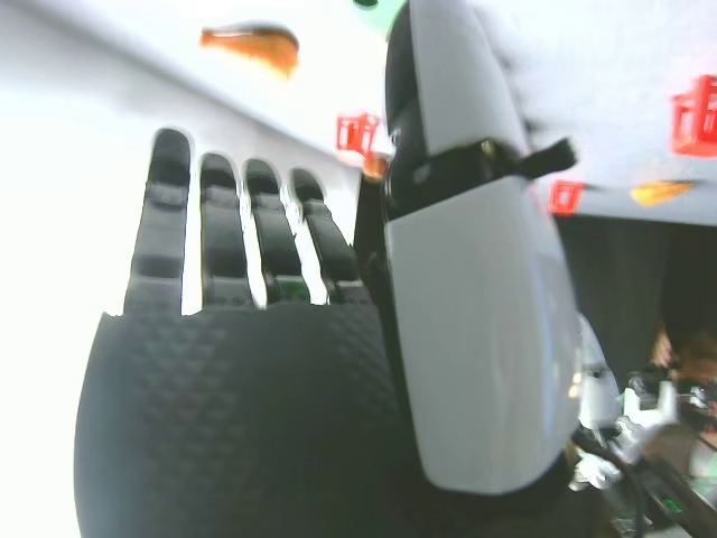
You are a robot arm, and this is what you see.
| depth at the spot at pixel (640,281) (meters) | 0.86 |
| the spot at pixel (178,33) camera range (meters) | 0.27 |
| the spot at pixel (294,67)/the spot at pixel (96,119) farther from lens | spot at pixel (96,119) |
